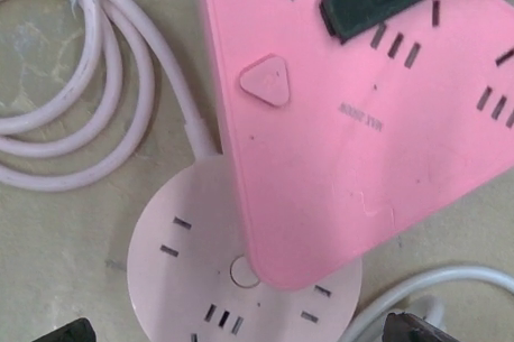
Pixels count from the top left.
After releasing the round pink socket hub, which way in the camera image should the wrist move to get to the pink triangular power strip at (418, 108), left or right?
right

Counting the round pink socket hub and the pink triangular power strip, how many lie further left in the image than the pink triangular power strip: none or one?
one

